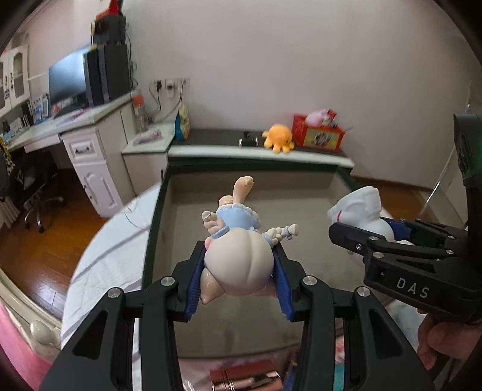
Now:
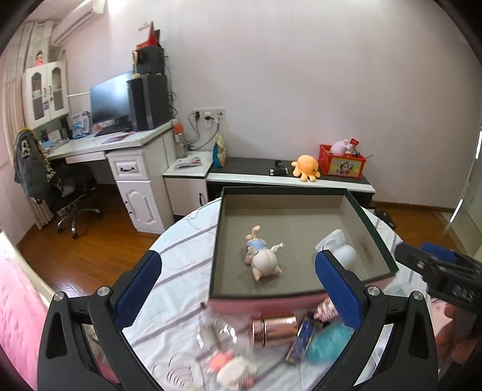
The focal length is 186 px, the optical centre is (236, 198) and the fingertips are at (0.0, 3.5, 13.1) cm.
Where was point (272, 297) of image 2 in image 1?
[240, 356]
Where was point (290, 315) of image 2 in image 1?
[269, 372]
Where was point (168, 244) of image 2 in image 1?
[100, 251]
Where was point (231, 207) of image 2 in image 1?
[183, 191]
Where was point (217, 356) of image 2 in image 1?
out of view
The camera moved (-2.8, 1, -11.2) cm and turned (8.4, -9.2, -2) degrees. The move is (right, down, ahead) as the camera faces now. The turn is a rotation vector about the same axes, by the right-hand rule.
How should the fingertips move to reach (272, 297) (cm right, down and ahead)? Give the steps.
In image 1: (240, 356)
Lens distortion: too large to triangulate
Estimated depth ≈ 19.0 cm
Right of the camera ≈ 4.2 cm
Down from the camera ≈ 11.6 cm
Offset = (right, down, depth) - fingertips = (4.2, 11.6, 19.0) - (0.0, 3.5, 13.1) = (4.2, 8.1, 5.9) cm
If I closed now, would that point be between the fingertips? no
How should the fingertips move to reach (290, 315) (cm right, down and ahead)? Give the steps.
In image 1: (269, 372)
Lens distortion: too large to triangulate
Estimated depth ≈ 18.1 cm
Right of the camera ≈ 6.3 cm
Down from the camera ≈ 13.8 cm
Offset = (right, down, depth) - fingertips = (6.3, 13.8, 18.1) - (0.0, 3.5, 13.1) = (6.3, 10.3, 5.0) cm
If I closed now, would that point be between the fingertips? no
